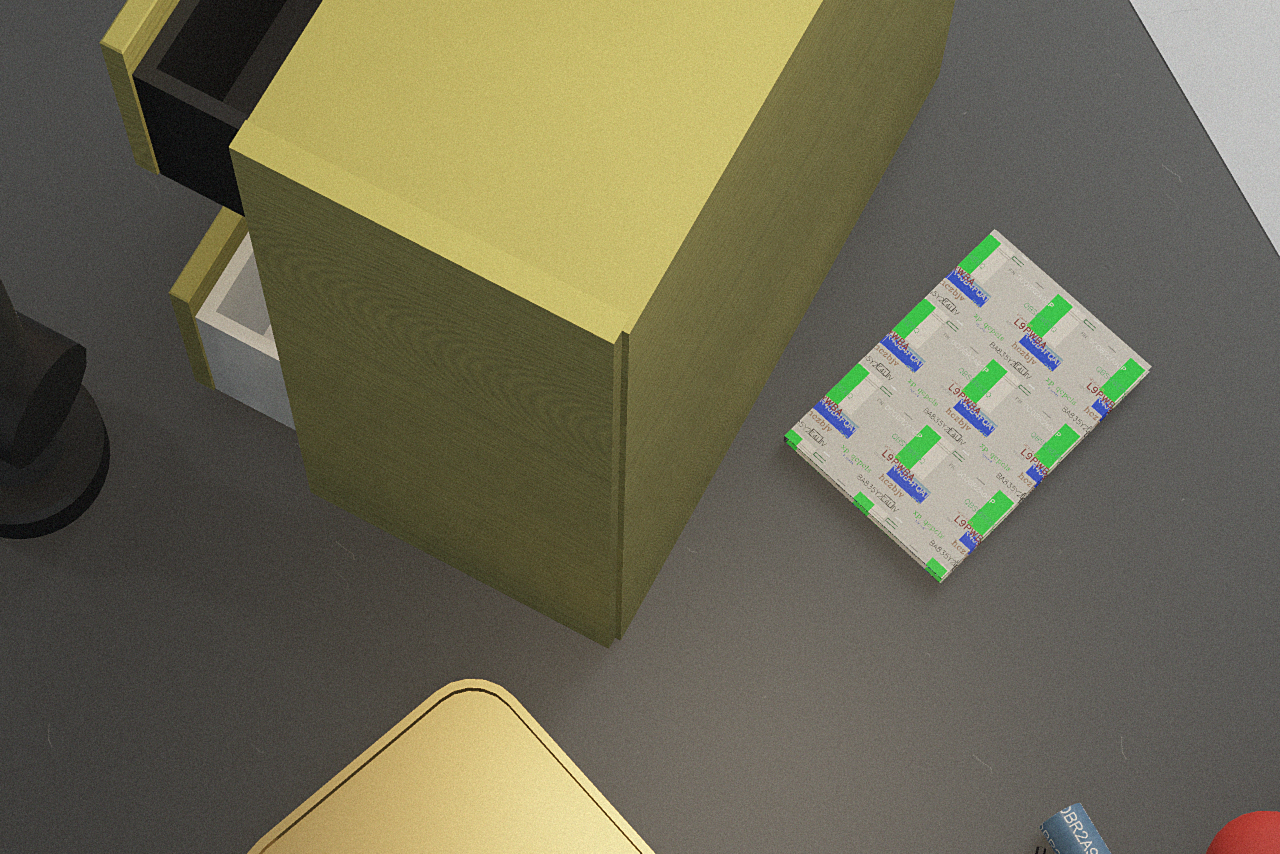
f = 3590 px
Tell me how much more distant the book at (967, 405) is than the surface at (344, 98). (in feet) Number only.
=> 1.5
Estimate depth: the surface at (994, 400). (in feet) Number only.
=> 6.7
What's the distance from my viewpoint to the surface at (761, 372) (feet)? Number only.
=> 6.6
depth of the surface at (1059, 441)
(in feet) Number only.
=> 6.7
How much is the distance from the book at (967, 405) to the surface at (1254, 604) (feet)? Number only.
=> 0.6
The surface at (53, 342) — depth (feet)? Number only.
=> 6.1
